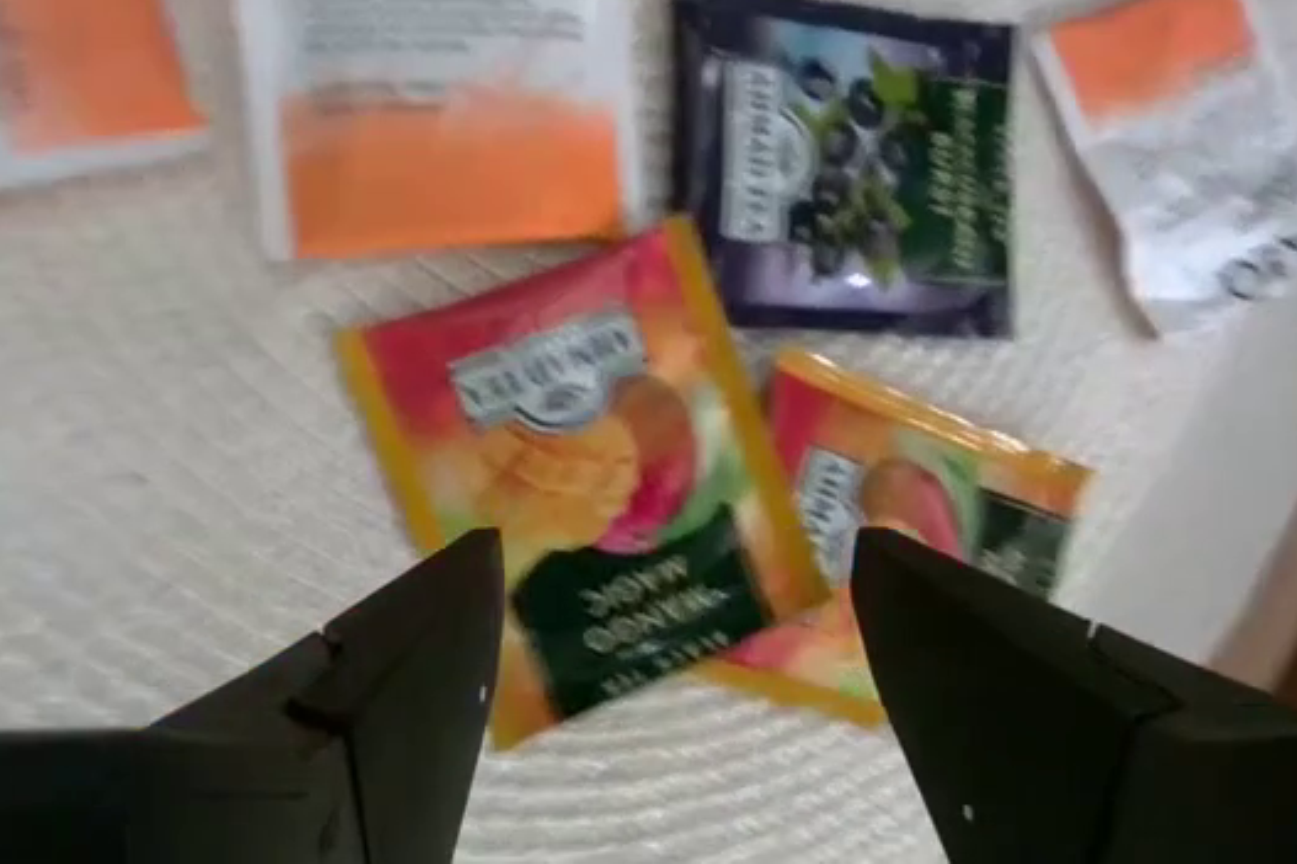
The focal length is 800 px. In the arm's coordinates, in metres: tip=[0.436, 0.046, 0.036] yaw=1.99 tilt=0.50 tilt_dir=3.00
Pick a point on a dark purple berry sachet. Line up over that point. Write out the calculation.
Dark purple berry sachet: at (850, 161)
Where the gripper would land: (621, 540)
Error right in the image ≈ 0.047 m
Error up in the image ≈ 0.074 m
Image right, in the arm's axes = (cos(yaw), sin(yaw)) = (cos(1.99), sin(1.99)) = (-0.407, 0.913)
Image up, in the arm's axes = (-sin(yaw), cos(yaw)) = (-0.913, -0.407)
Move = error right * image right + error up * image up = 0.047 * (-0.407, 0.913) + 0.074 * (-0.913, -0.407) = (-0.087, 0.013) m
Goal = tip + move = (0.436, 0.046) + (-0.087, 0.013) = (0.349, 0.059) m
Distance to move = sqrt((-0.087)^2 + 0.013^2) = 0.088 m
Lined up to begin with (within 0.02 m)? 0.088 >= 0.02, so no
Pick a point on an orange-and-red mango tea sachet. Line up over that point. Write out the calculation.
Orange-and-red mango tea sachet: at (564, 471)
Where the gripper would land: (621, 540)
Error right in the image ≈ -0.010 m
Error up in the image ≈ 0.012 m
Image right, in the arm's axes = (cos(yaw), sin(yaw)) = (cos(1.99), sin(1.99)) = (-0.407, 0.913)
Image up, in the arm's axes = (-sin(yaw), cos(yaw)) = (-0.913, -0.407)
Move = error right * image right + error up * image up = -0.010 * (-0.407, 0.913) + 0.012 * (-0.913, -0.407) = (-0.007, -0.014) m
Goal = tip + move = (0.436, 0.046) + (-0.007, -0.014) = (0.429, 0.032) m
Distance to move = sqrt((-0.007)^2 + (-0.014)^2) = 0.016 m
Lined up to begin with (within 0.02 m)? 0.016 < 0.02, so yes
